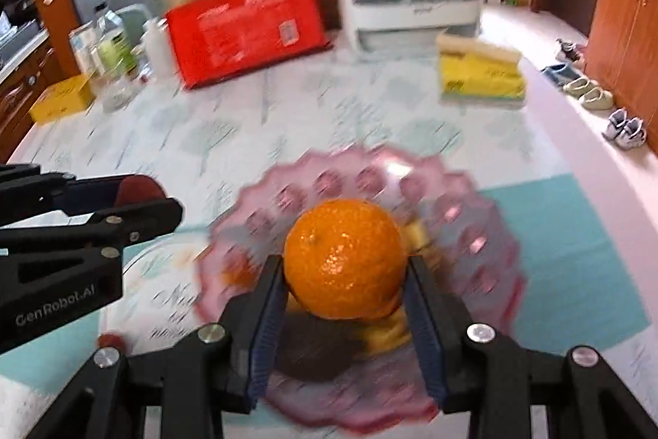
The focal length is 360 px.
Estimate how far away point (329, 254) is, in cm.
10.4
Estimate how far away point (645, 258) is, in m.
0.308
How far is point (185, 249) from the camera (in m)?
0.381
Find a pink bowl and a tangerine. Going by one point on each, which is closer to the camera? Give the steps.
Pink bowl: pixel (380, 391), depth: about 23.1 cm
Tangerine: pixel (344, 249), depth: about 10.4 cm
Depths: 10.4 < 23.1
Closer: tangerine
